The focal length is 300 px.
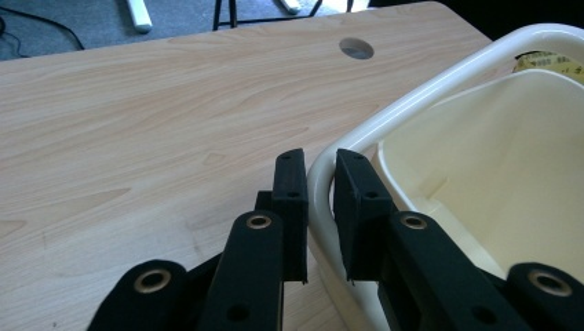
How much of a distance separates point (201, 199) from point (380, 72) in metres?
0.280

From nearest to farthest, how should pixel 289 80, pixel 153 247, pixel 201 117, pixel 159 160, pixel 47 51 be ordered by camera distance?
pixel 153 247 < pixel 159 160 < pixel 201 117 < pixel 289 80 < pixel 47 51

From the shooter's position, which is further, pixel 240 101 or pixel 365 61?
pixel 365 61

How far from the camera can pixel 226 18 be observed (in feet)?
4.612

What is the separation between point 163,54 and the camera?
13.66 inches

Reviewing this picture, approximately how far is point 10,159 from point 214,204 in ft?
0.566

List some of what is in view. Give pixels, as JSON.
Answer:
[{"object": "white ring", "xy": [441, 76]}]

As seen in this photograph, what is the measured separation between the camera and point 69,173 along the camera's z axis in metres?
0.246

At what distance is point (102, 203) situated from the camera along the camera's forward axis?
0.236 m

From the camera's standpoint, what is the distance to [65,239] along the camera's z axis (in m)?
0.217

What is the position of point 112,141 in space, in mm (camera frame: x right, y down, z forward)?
(-163, -22, 270)

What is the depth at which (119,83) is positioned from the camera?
12.27 inches

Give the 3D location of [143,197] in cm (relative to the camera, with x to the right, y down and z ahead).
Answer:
(-12.1, 2.6, 24.4)

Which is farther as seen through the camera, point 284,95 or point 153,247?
point 284,95

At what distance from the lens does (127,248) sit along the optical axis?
220 mm

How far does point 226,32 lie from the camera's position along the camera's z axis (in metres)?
0.389

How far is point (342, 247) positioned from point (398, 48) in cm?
41.3

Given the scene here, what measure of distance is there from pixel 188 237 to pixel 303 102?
0.188 m
